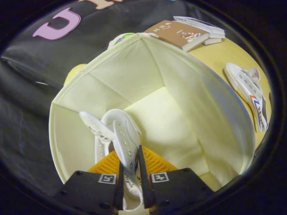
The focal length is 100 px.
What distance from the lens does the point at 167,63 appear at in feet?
0.368

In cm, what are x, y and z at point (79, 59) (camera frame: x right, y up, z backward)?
(-43.5, 39.8, -50.3)

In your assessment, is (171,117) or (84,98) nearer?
(84,98)

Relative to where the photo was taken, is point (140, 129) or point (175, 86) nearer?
point (175, 86)

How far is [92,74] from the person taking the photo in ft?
0.390

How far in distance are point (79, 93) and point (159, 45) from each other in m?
0.144

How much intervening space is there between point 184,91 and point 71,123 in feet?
0.679

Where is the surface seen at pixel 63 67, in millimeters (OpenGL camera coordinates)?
(-572, 351, -475)

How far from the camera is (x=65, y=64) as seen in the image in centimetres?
46.2

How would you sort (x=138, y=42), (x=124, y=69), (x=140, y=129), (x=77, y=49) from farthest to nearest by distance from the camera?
(x=77, y=49) > (x=140, y=129) > (x=124, y=69) > (x=138, y=42)

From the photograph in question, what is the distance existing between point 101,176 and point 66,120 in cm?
14.8

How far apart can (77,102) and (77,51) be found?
601 millimetres

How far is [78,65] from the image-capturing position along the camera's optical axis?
0.304 metres

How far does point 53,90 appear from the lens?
547mm

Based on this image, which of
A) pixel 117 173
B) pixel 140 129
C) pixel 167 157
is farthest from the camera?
pixel 140 129

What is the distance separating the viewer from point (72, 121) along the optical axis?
155mm

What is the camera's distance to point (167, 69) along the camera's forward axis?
0.433 feet

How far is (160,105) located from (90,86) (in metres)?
0.151

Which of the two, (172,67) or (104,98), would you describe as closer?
(172,67)

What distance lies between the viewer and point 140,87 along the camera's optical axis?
0.200 m

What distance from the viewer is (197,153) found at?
0.160 meters

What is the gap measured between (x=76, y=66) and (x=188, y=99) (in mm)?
421

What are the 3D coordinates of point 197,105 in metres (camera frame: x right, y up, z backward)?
(0.068, 0.003, -0.111)
